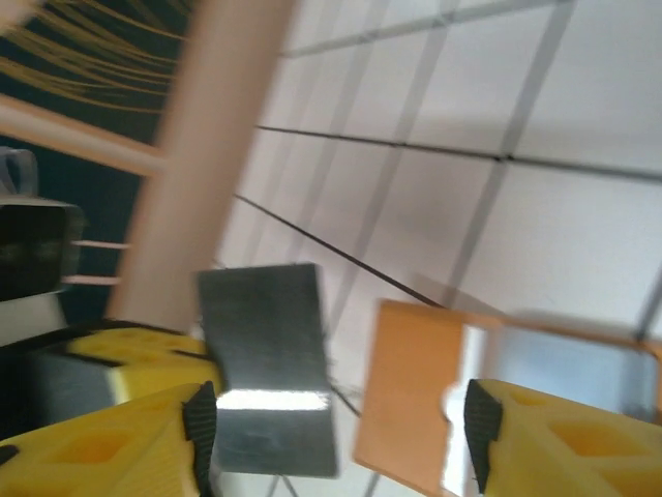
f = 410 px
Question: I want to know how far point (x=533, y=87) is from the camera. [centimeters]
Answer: 24.0 centimeters

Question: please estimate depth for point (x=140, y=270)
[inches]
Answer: 23.8 inches

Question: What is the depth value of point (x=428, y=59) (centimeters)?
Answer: 31.9 centimeters

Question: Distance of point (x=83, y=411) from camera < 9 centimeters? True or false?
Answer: False

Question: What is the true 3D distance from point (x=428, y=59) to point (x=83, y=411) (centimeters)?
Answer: 31.8 centimeters

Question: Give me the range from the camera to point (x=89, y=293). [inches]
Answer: 22.9 inches

